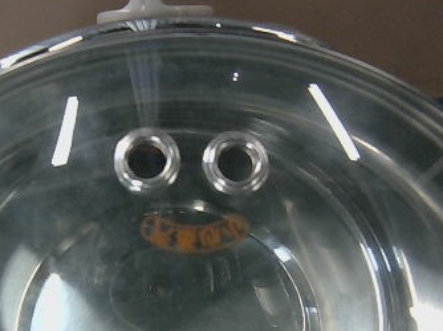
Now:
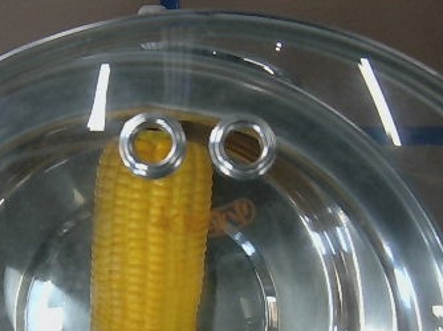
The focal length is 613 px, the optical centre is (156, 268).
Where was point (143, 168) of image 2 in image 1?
[138, 185]
